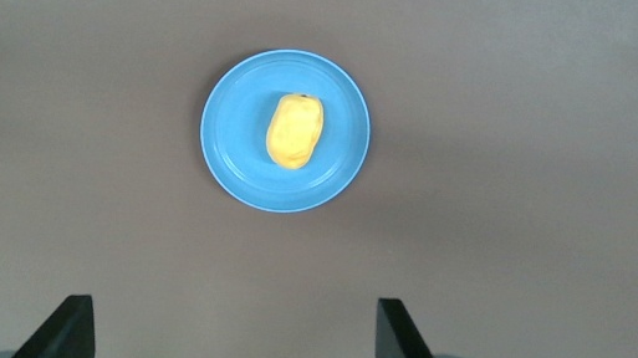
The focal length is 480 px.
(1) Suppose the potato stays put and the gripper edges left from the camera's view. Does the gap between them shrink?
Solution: No
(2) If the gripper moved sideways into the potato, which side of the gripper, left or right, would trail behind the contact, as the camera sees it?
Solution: Left
